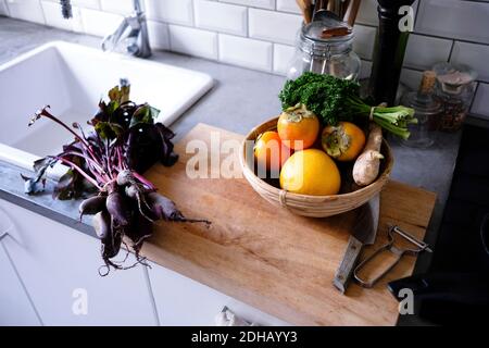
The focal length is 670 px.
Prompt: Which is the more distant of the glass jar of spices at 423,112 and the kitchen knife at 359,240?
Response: the glass jar of spices

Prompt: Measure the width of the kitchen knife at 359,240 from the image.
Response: 37mm

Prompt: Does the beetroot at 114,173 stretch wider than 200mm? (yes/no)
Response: yes

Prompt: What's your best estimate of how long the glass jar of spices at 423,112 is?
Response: 150mm

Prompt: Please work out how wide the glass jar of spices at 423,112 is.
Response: 78mm

